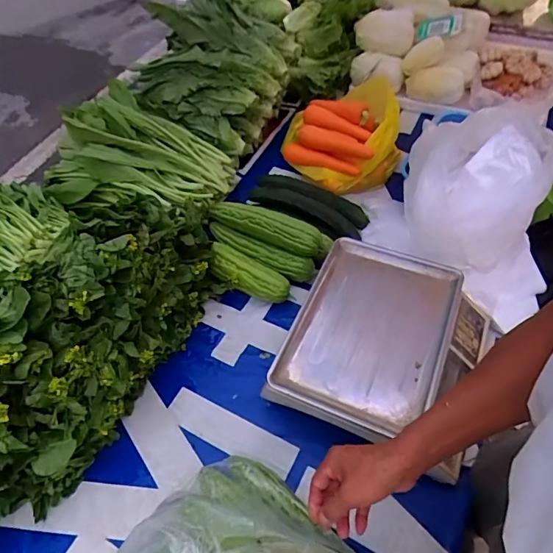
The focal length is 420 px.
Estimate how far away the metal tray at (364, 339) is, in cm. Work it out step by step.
Edges: (408, 256), (336, 416)
Actual span ≈ 29.7 cm
Apparent span = √((408 − 336)² + (416 − 256)²) = 175 px
Distance = focal length × actual span / apparent span = 420 × 29.7 / 175 = 71.3 cm
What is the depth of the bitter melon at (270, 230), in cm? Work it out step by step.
Edges: (215, 204), (329, 250)
Actual span ≈ 26.7 cm
Apparent span = √((329 − 215)² + (250 − 204)²) = 123 px
Distance = focal length × actual span / apparent span = 420 × 26.7 / 123 = 91.2 cm
